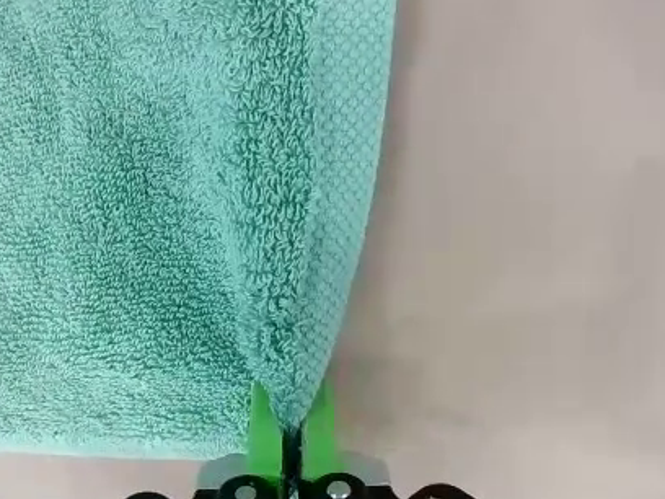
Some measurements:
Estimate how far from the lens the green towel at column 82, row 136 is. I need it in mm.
The green towel at column 82, row 136 sits about 135 mm away.
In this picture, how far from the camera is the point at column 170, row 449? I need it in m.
Depth: 0.16 m.
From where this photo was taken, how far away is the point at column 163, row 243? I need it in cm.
Depth: 14 cm.
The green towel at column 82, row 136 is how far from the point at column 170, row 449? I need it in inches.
Approximately 4 in.
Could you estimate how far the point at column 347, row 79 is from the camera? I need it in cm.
13 cm or so.
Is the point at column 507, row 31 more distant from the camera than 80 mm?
Yes.
